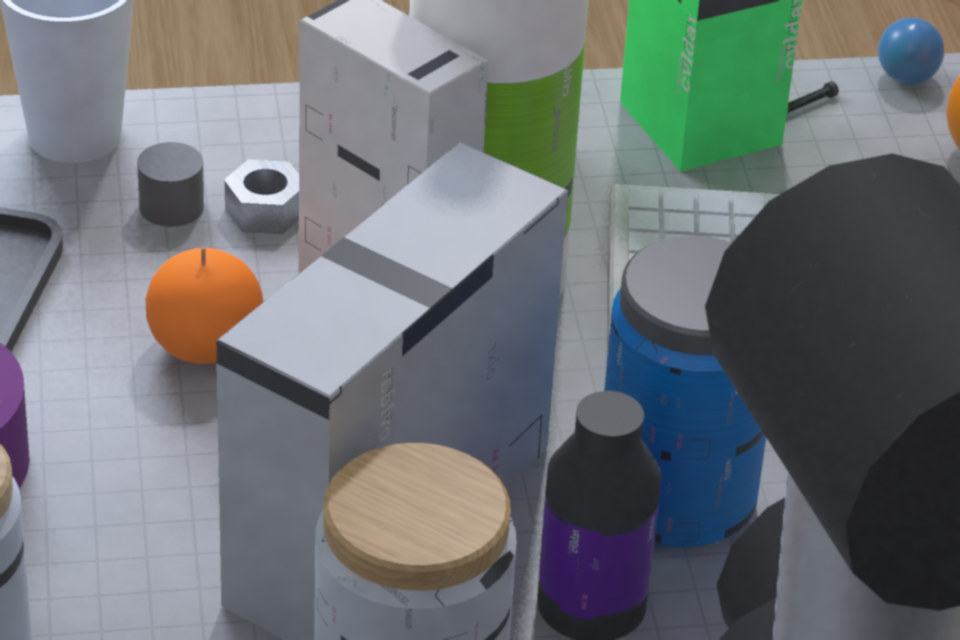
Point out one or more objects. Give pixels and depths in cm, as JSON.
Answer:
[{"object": "nut", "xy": [263, 196], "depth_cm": 154.9}, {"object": "cylinder", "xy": [170, 184], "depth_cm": 154.0}]

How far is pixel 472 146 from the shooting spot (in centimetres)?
140.9

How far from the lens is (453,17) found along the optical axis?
1.389 m

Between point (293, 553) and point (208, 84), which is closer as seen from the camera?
point (293, 553)

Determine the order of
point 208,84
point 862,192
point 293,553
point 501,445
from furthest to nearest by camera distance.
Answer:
1. point 208,84
2. point 501,445
3. point 293,553
4. point 862,192

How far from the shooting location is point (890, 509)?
35.22 inches

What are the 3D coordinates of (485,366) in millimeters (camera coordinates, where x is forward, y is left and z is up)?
(1332, -3, -21)

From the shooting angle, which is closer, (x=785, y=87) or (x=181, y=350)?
(x=181, y=350)

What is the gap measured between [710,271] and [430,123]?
15.4 centimetres

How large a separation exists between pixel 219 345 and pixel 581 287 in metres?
0.341

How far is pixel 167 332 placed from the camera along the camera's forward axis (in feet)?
4.737

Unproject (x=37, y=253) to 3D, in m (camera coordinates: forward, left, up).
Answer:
(1.531, 0.235, 0.035)

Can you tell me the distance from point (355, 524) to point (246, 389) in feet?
0.273

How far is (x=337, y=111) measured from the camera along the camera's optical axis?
1416 millimetres

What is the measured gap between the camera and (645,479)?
1286mm

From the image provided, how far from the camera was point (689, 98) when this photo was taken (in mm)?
1585

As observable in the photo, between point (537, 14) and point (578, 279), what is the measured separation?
0.200 metres

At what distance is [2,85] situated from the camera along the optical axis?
3048 mm
